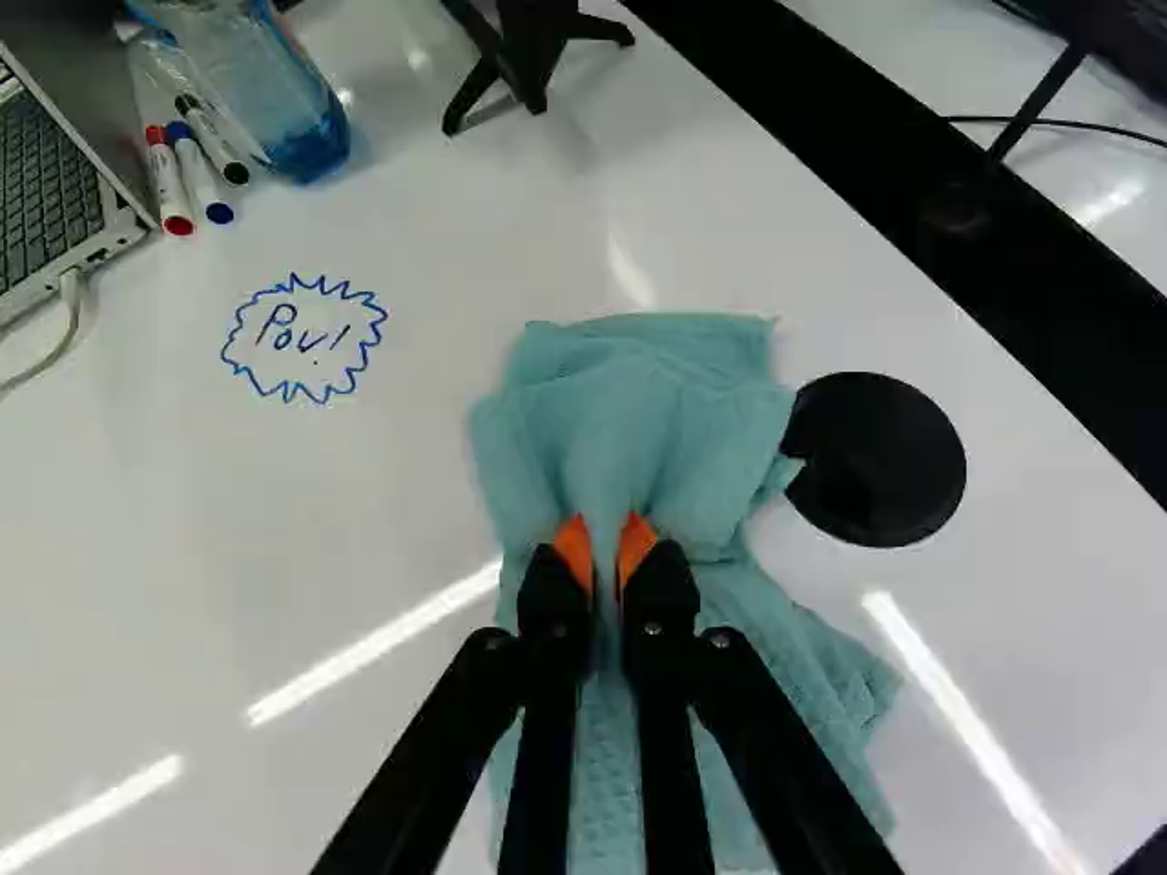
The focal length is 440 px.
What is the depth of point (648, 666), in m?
0.12
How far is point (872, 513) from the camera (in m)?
0.21
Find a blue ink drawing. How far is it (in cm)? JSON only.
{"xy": [305, 339], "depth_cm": 27.1}
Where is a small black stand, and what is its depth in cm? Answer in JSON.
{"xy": [531, 44], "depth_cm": 22.5}
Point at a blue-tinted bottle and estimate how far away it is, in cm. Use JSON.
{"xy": [276, 110], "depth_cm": 26.6}
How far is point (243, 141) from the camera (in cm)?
27.9
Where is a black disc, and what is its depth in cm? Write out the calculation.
Location: (876, 462)
Edges: (873, 374), (873, 547)
Size in the image = 547 − 374 = 173 px
Actual size ≈ 8.9 cm
Distance from the camera = focal length × actual size / size in the image = 440 × 8.9 / 173 = 22.6 cm
